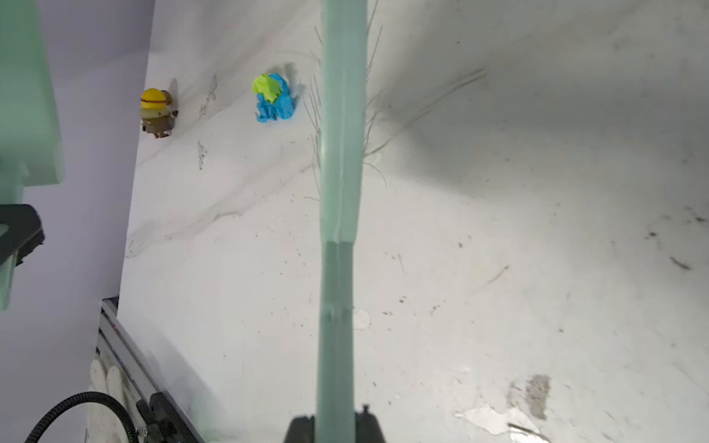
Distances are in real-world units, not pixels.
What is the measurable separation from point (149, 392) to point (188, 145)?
0.904 ft

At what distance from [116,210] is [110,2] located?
0.260 m

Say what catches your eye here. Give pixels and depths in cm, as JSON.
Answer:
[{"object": "mint-green bristled hand brush", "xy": [341, 108], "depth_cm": 8.6}]

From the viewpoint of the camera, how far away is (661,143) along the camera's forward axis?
15.9cm

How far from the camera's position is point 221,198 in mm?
367

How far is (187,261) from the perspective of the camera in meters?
0.407

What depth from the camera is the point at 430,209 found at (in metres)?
0.223

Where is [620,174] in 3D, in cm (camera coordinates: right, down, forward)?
(10.5, -1.8, 16.7)

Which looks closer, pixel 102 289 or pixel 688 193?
pixel 688 193

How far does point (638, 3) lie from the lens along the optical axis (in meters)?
0.164

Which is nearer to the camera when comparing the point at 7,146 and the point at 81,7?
the point at 7,146

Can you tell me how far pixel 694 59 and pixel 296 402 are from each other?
10.99 inches

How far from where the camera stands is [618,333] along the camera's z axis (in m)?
0.168

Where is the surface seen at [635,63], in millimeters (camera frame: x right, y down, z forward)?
(110, -59, 164)

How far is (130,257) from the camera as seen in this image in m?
0.510

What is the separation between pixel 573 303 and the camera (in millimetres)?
178

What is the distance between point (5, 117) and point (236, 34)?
0.667ft

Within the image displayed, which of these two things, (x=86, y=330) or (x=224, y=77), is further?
(x=86, y=330)
